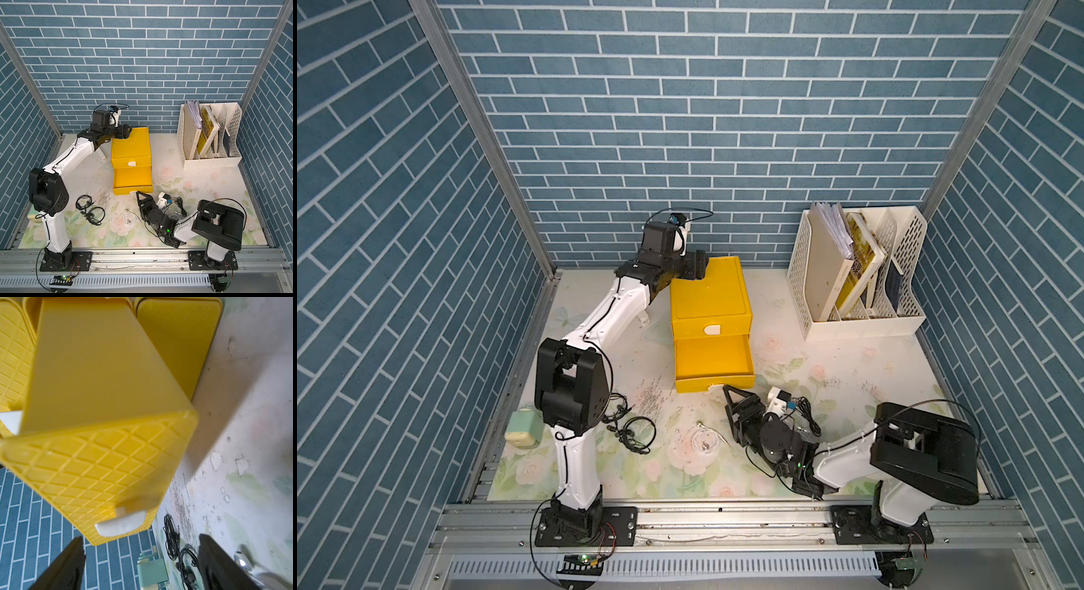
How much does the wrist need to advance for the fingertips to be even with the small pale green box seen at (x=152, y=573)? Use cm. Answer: 19.9 cm
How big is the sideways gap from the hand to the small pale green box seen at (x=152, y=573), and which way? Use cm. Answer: right by 4.1 cm
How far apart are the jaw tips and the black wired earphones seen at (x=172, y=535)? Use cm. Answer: 27.1 cm
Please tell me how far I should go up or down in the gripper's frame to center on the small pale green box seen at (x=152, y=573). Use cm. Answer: down by 39.7 cm
